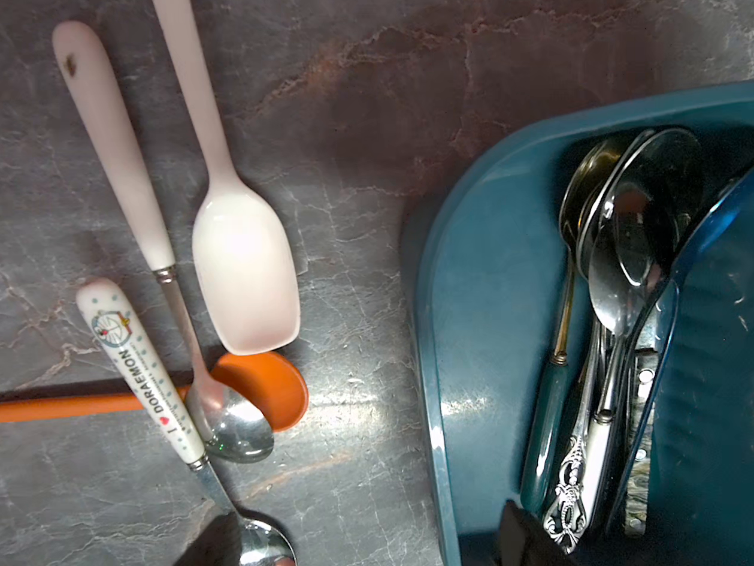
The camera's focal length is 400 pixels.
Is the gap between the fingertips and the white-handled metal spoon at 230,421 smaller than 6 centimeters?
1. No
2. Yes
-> 1
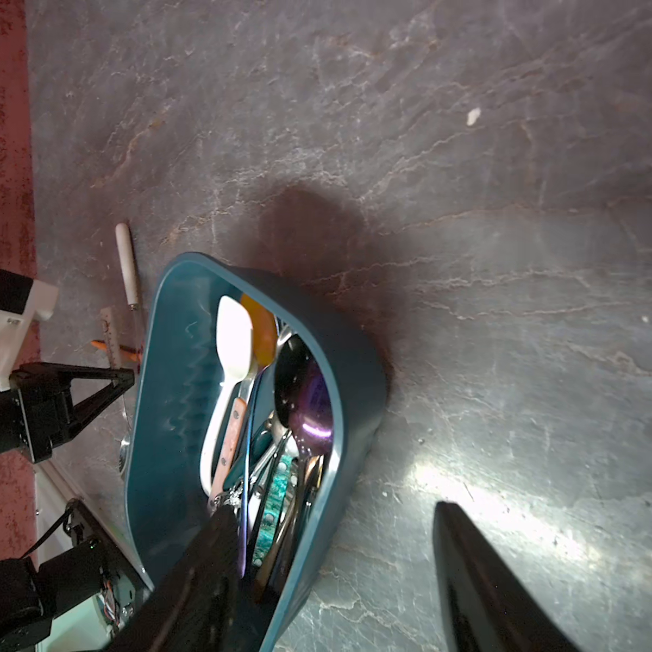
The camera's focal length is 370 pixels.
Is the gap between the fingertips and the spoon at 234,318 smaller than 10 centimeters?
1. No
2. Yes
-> 1
